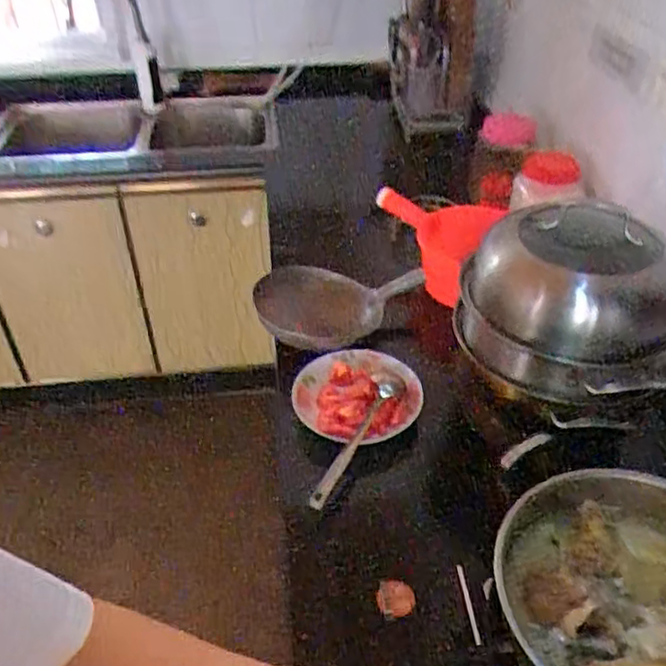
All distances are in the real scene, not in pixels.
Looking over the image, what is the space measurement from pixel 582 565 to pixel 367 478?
31.7cm

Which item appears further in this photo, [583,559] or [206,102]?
[206,102]

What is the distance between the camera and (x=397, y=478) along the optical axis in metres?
0.85

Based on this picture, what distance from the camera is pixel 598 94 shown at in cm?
128.1

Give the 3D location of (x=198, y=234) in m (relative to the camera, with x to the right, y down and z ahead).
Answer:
(-0.352, -0.258, 1.718)

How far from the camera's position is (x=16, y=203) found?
1572 mm

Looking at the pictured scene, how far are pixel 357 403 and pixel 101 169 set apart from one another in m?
1.03

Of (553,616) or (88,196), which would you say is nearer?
(553,616)

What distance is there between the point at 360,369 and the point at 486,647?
1.256 feet

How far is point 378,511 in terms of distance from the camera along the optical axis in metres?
0.84

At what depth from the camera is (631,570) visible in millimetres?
595

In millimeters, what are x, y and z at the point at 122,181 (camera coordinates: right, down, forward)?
(-500, -361, 1558)

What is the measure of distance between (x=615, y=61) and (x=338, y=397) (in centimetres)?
86.3

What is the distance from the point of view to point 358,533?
0.84 m

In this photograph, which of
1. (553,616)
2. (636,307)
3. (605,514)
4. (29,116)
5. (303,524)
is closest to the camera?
(553,616)

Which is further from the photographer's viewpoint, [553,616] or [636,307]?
[636,307]

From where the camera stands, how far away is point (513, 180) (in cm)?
115.2

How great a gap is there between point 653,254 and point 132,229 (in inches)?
56.14

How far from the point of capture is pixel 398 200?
122.0 centimetres

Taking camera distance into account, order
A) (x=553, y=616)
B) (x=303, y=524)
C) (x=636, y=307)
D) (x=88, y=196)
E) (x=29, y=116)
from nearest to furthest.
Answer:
(x=553, y=616) → (x=636, y=307) → (x=303, y=524) → (x=88, y=196) → (x=29, y=116)

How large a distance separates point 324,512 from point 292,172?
41.06 inches

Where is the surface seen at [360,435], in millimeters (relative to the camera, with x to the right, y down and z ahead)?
(35, 133, 851)

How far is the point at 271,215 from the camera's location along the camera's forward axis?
6.028 ft
